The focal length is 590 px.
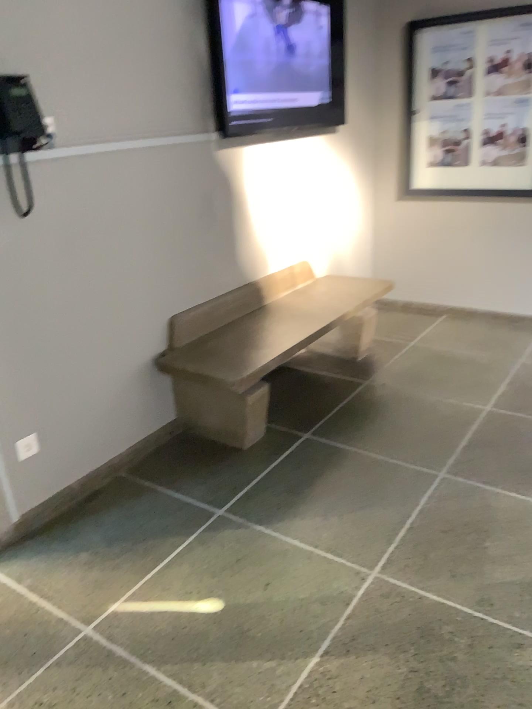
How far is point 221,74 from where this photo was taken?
9.35ft

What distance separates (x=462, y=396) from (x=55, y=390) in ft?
6.88

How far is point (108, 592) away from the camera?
2.05 metres

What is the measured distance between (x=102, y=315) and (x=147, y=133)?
2.72ft

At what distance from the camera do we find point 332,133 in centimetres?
395

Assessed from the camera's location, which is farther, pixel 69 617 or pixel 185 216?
pixel 185 216

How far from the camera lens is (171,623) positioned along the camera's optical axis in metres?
1.91

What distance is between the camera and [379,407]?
3.19 metres

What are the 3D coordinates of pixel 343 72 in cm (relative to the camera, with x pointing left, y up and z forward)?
(-51, 189, 399)

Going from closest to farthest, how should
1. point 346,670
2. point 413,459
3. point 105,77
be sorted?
point 346,670 → point 105,77 → point 413,459

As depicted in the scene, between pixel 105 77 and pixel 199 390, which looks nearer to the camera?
pixel 105 77

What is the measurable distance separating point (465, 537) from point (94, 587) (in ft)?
4.45

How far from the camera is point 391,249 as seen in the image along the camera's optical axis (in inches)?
180

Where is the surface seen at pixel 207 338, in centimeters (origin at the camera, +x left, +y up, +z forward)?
(31, 7, 306)

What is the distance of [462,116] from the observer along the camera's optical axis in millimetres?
3953

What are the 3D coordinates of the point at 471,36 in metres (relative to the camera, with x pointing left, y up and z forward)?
(-1.29, 2.00, 3.75)

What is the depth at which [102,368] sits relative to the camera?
2629 millimetres

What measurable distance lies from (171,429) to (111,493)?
1.66ft

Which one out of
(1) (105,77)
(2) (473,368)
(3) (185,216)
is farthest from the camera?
(2) (473,368)

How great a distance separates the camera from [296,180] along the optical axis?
12.1 feet

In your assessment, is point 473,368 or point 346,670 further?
point 473,368

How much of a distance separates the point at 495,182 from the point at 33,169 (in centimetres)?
304

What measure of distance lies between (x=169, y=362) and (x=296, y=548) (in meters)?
1.06
